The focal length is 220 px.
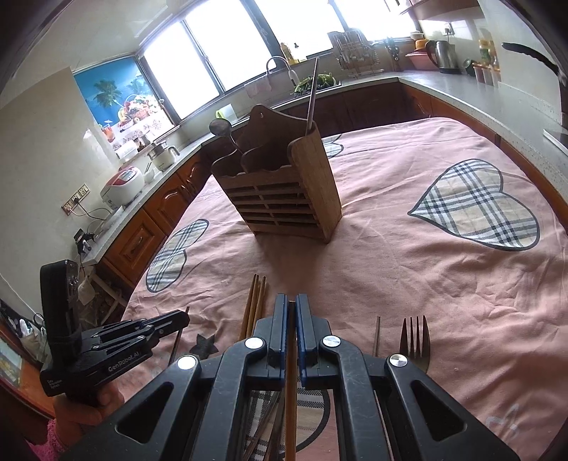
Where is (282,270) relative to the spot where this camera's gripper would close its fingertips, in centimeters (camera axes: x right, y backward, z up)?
(-0.9, -15.3, 0.1)

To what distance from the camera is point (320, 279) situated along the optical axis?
249 mm

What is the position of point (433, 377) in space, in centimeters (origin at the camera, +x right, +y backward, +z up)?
(11.9, -12.5, -11.0)

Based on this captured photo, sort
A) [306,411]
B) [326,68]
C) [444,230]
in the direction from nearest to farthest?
[306,411] → [444,230] → [326,68]

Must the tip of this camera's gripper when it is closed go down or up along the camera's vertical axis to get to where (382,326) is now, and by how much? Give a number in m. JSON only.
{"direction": "down", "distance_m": 0.040}

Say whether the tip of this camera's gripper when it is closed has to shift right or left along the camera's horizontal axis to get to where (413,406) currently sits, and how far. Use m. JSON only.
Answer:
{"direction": "right", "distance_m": 0.032}

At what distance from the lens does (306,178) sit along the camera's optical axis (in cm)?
23.0

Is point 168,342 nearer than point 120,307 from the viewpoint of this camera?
Yes

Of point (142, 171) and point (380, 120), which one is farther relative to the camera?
point (142, 171)

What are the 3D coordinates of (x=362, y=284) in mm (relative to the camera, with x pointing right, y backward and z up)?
(78, -221, -44)

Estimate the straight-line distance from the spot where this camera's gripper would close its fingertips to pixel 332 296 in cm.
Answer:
11.0

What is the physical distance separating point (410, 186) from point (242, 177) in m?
0.248

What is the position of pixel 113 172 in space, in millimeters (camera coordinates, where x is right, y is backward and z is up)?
(-1367, -1226, 553)

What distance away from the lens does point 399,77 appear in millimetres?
821

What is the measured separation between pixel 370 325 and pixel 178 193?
54.17 inches

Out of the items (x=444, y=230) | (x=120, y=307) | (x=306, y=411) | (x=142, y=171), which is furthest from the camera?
(x=142, y=171)

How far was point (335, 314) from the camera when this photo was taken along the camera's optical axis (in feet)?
0.690

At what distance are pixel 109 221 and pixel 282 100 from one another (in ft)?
4.820

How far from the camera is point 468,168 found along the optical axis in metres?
0.251

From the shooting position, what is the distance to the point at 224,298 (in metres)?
0.288

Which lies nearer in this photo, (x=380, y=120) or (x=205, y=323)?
(x=205, y=323)

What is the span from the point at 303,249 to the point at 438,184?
23.1 cm

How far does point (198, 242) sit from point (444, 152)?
528 millimetres

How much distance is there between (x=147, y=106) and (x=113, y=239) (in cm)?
174.5

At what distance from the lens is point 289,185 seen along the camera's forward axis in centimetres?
24.4

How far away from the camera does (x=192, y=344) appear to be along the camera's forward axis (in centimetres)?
24.8

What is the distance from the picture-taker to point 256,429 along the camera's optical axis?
0.150 meters
